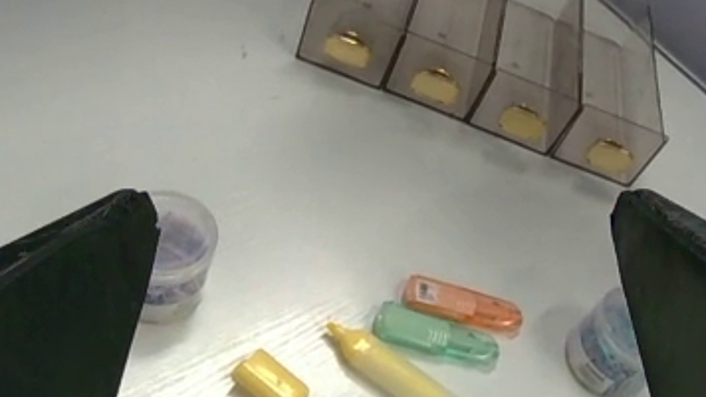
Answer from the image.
(1) Side offset from my fingertips to the yellow marker located at <363, 352>? Give it in cm. A rough figure will do. Tell me briefly.
Solution: I'd say 2 centimetres to the left.
(2) Forward distance along the tool axis, fingertips to the orange marker located at <431, 296>? Give it in cm. A rough figure will do. Tell me briefly.
Solution: Close to 15 centimetres.
(3) Is the gripper going to be short of the green marker located at <399, 326> even after moving 20 centimetres in the direction it points?
Solution: no
(4) Relative to my fingertips, how far to the side is the orange marker located at <431, 296>? Give it in cm. A rough figure will do. Tell me briefly.
Solution: 2 centimetres to the right or so.
